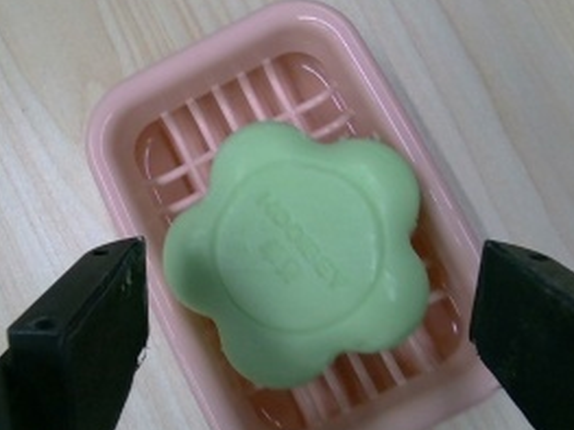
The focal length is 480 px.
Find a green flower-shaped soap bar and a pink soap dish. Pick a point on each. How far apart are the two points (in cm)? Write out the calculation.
Green flower-shaped soap bar: at (293, 263), depth ~ 10.9 cm
Pink soap dish: at (284, 68), depth ~ 15.5 cm
Gap across the image ~ 6.0 cm
Depth gap = 15.5 - 10.9 = 4.6 cm
Distance = sqrt(gap across the image**2 + depth gap**2) = sqrt(6.0**2 + 4.6**2) = 7.6 cm
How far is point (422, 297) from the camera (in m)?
0.109
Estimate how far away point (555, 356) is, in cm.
7.1
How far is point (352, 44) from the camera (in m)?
0.133
